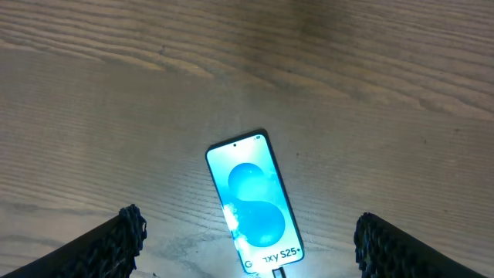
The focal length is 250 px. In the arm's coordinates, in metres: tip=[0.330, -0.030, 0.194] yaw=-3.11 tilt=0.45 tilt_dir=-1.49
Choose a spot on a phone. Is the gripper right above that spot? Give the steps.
Phone: pixel (244, 170)
Spot straight below the gripper: (251, 166)
Error right in the picture ≈ -0.009 m
Error up in the picture ≈ -0.005 m
Picture right, in the arm's axes = (cos(yaw), sin(yaw)) = (cos(-3.11), sin(-3.11)) = (-1.000, -0.032)
Picture up, in the arm's axes = (-sin(yaw), cos(yaw)) = (0.032, -1.000)
Move = error right × picture right + error up × picture up = -0.009 × (-1.000, -0.032) + (-0.005) × (0.032, -1.000) = (0.009, 0.005) m
Target = tip + move = (0.330, -0.030) + (0.009, 0.005) = (0.339, -0.025) m
Length of the move = √(0.009² + 0.005²) = 0.010 m
Lined up (within 0.02 m)? 0.010 < 0.02, so yes
